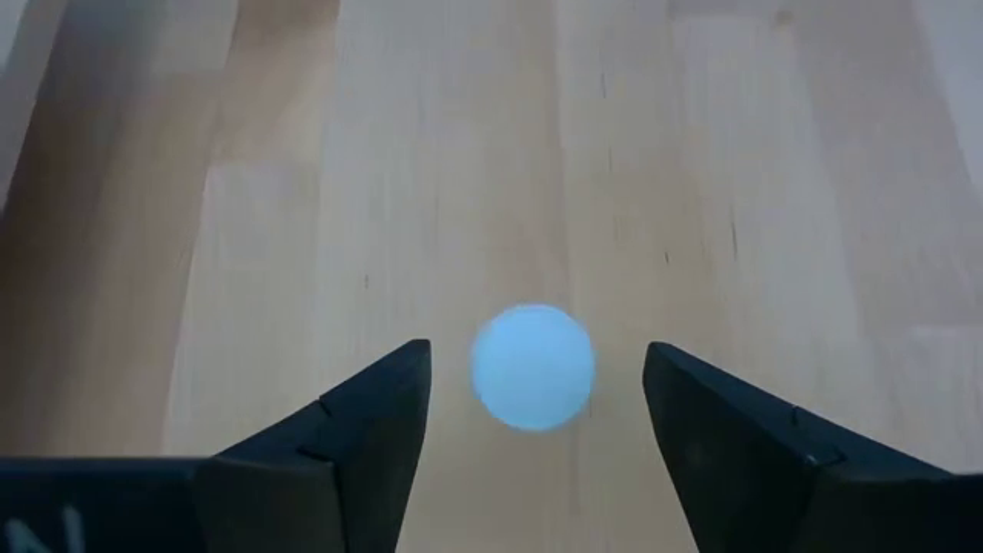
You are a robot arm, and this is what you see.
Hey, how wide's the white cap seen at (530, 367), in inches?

1.0 inches

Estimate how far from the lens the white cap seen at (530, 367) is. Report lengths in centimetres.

10.2 centimetres

